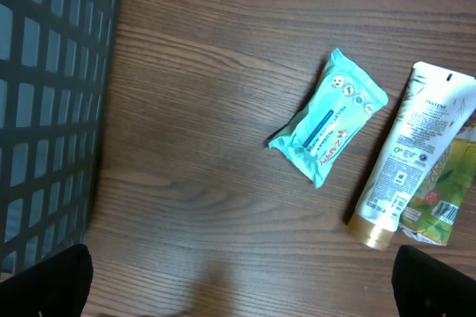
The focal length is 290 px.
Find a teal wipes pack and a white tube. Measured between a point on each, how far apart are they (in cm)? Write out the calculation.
Teal wipes pack: at (349, 97), depth ~ 30.4 cm
White tube: at (445, 93), depth ~ 30.8 cm
Difference across the image ~ 10.7 cm
Depth difference = 30.8 - 30.4 = 0.4 cm
Straight-line distance = sqrt(difference across the image**2 + depth difference**2) = sqrt(10.7**2 + 0.4**2) = 10.7 cm
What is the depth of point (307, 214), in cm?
35.5
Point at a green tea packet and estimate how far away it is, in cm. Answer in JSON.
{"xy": [432, 210], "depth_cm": 30.2}
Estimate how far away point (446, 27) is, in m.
0.32
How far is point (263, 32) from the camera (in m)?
0.32
